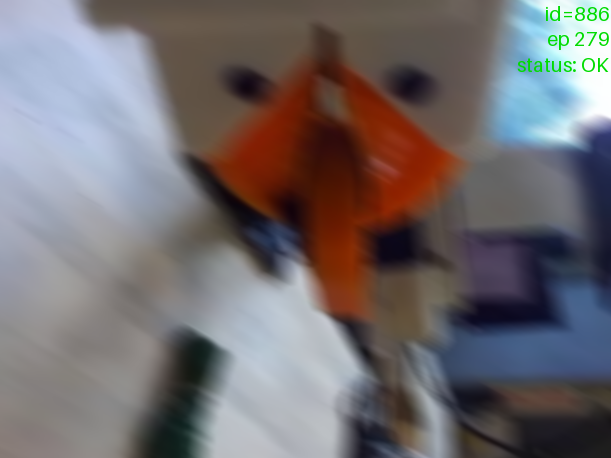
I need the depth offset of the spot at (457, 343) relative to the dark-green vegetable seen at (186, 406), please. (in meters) Roughly 2.996 meters farther from the camera.
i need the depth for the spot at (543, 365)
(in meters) Roughly 3.175 meters.
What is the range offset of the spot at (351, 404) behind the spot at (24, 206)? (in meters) Close to 0.515 meters.
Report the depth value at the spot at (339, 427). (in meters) It's about 0.766 meters away.
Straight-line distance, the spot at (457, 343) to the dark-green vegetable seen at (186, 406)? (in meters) Just about 3.228 meters.
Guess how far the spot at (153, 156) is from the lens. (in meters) Estimated at 0.408 meters.
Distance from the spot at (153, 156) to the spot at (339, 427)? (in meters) About 0.516 meters, straight-line.
